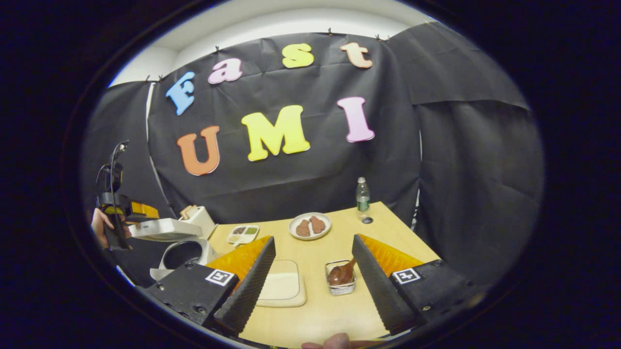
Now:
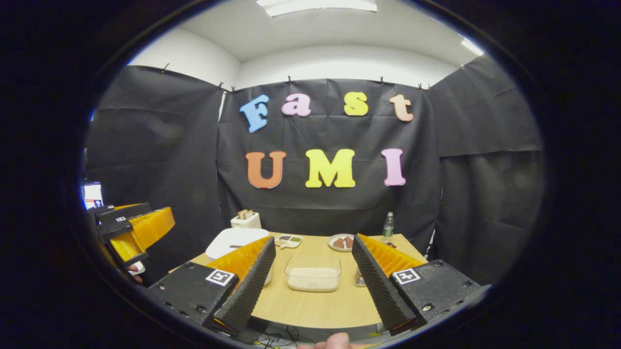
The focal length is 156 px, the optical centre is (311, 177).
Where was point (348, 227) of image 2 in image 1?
[312, 202]
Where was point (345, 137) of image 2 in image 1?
[288, 92]
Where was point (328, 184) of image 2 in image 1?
[275, 152]
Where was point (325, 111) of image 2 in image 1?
[260, 69]
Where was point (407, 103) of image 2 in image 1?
[363, 50]
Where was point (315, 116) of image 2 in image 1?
[247, 76]
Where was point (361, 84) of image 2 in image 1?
[304, 37]
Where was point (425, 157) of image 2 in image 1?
[394, 106]
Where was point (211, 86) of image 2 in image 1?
[138, 83]
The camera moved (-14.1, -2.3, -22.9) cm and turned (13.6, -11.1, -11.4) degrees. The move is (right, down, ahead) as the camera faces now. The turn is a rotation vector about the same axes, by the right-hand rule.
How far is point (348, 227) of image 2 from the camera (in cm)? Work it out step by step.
Same point in image 1: (312, 202)
Lens distortion: too large to triangulate
Depth by eye ≈ 108.1 cm
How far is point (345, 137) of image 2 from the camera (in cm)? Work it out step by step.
Same point in image 1: (288, 92)
Lens distortion: too large to triangulate
Depth by eye ≈ 115.3 cm
